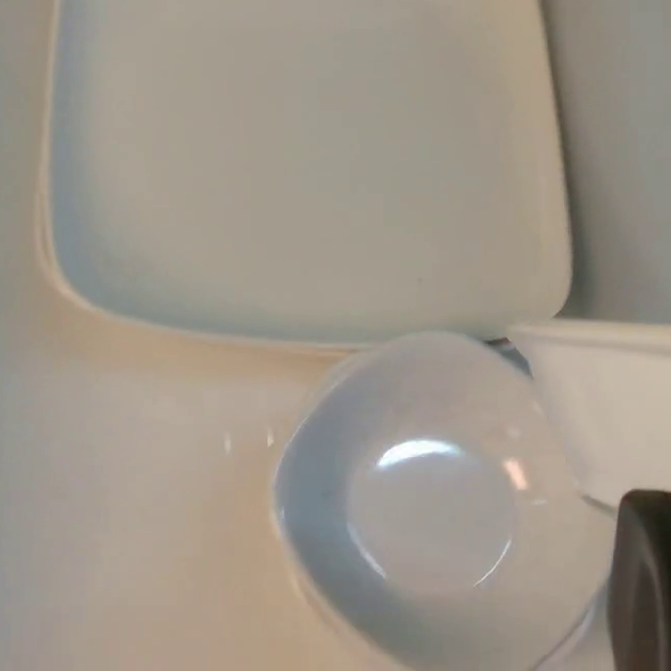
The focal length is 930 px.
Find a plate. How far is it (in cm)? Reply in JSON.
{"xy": [304, 193], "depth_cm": 43.3}
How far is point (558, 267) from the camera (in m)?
0.43
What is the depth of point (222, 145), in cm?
43.5
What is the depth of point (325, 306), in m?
0.41
